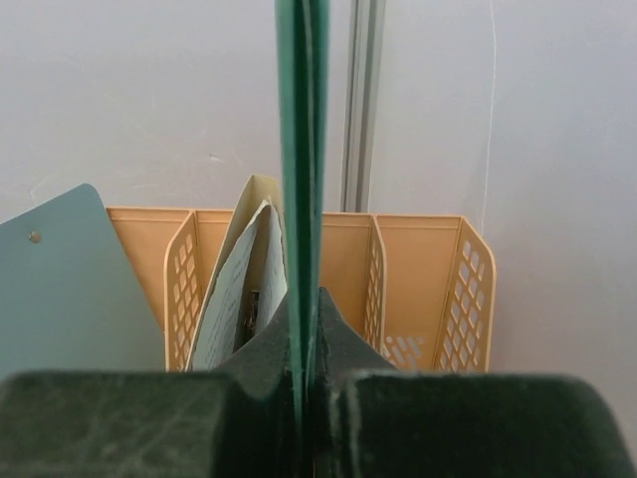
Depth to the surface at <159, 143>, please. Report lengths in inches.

Approximately 19.7 inches.

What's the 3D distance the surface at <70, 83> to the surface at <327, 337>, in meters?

Approximately 0.468 meters.

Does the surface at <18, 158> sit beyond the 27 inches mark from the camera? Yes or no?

no

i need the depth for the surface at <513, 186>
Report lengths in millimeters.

I'd estimate 373 millimeters.

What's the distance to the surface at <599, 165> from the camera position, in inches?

I'd estimate 11.8 inches.

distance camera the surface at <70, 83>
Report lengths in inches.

17.3 inches from the camera.

